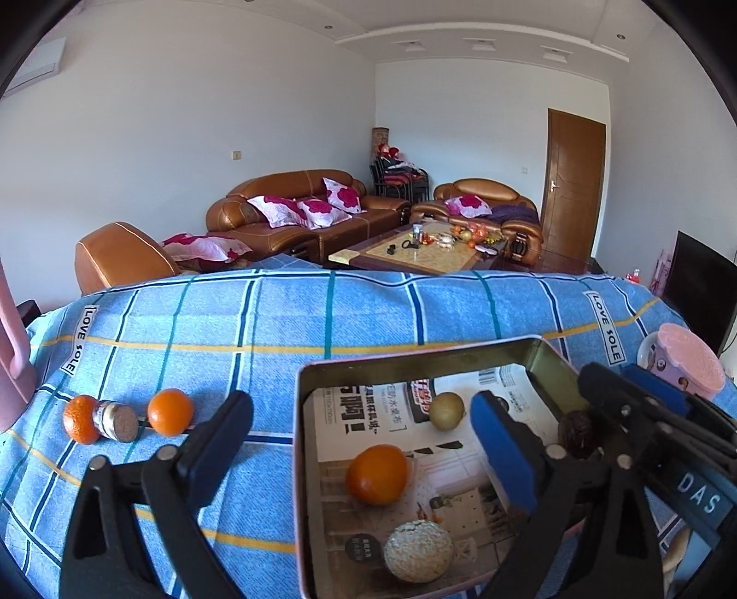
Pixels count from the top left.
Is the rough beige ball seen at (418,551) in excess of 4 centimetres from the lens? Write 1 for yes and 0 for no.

1

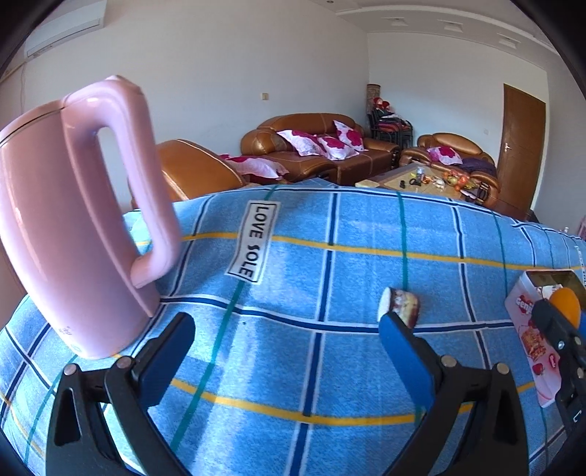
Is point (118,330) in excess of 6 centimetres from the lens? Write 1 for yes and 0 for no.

1

